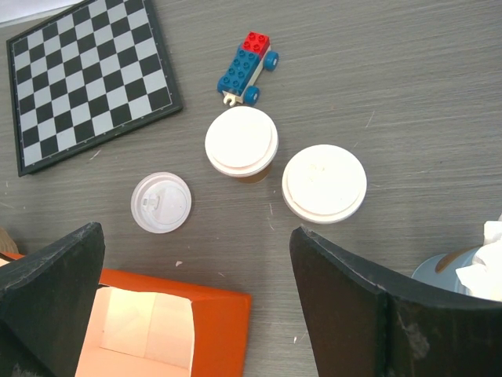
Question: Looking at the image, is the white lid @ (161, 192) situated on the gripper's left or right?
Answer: left

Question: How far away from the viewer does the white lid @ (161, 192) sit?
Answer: 51.9 cm

